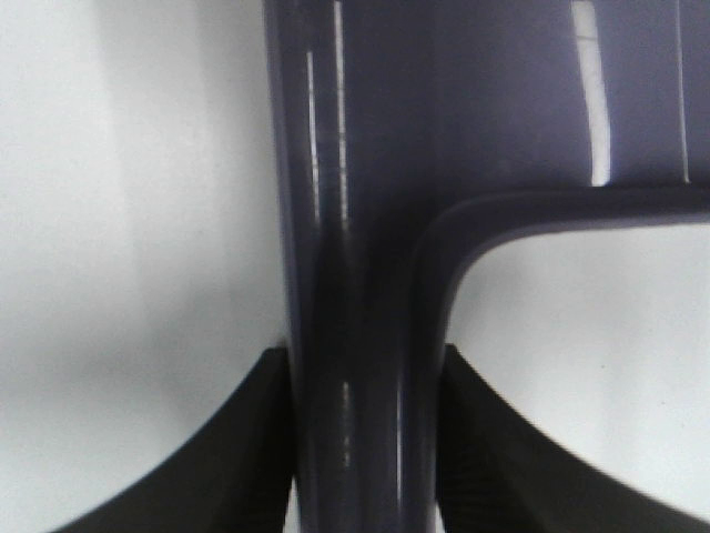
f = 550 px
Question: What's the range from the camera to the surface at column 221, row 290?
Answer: ~123 mm

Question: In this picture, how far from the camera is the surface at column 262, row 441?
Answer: ~88 mm

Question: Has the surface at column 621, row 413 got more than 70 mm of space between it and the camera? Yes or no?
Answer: yes

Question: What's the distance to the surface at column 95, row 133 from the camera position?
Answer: ~109 mm

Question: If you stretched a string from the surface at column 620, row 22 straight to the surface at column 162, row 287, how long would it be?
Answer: ~111 mm

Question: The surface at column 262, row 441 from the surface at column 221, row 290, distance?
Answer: ~44 mm

